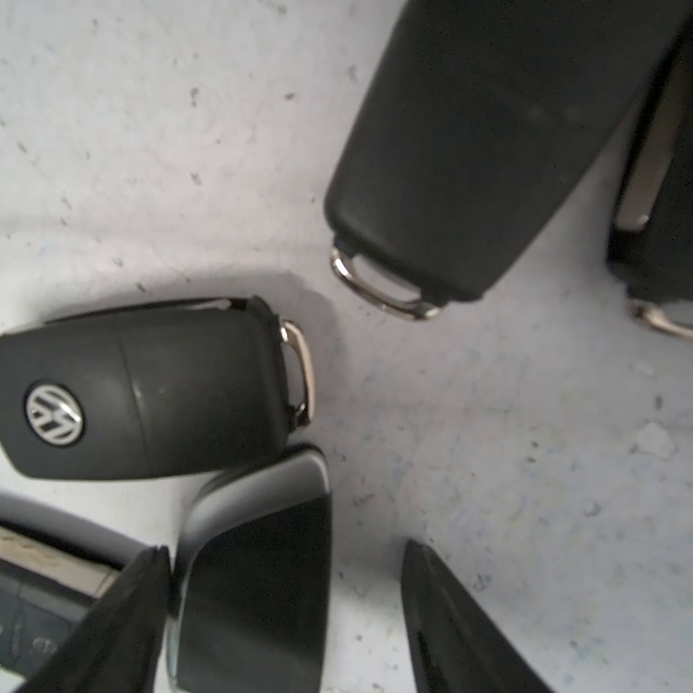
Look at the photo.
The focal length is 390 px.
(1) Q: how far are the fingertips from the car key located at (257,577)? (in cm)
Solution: 1.5
